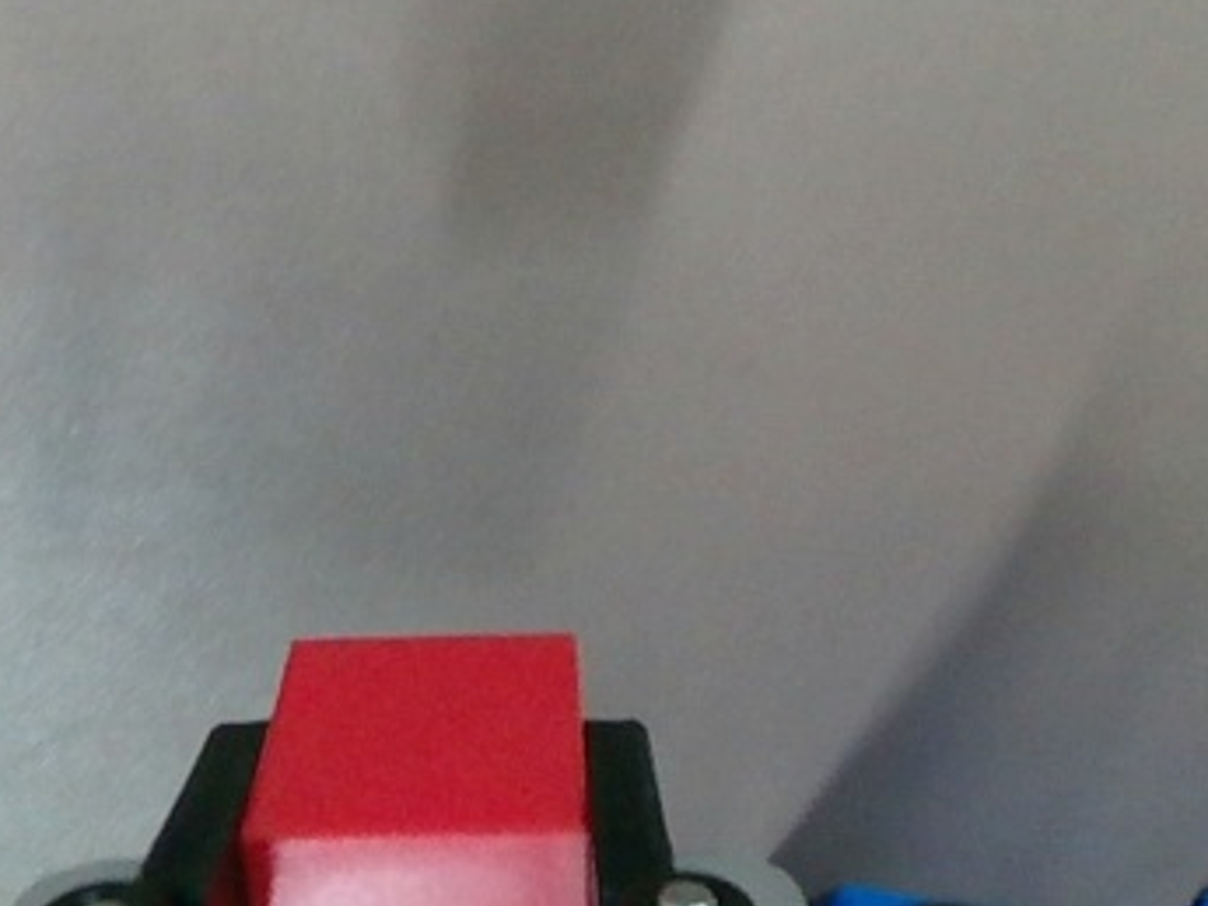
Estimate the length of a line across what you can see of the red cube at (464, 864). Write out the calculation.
True span ≈ 3.4 cm
Opposite edges: (247, 869), (593, 862)
Span in pixels = √((593 − 247)² + (869 − 862)²) = 346 px
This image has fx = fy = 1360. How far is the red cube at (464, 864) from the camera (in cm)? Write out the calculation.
Distance = focal length × true span ÷ span in pixels = 1360 × 3.4 ÷ 346 = 13.4 cm
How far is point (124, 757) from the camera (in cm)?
28.0
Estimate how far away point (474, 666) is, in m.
0.157
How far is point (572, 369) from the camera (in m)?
0.259
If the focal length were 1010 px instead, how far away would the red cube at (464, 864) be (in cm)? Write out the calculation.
Distance = focal length × true span ÷ span in pixels = 1010 × 3.4 ÷ 346 = 9.9 cm
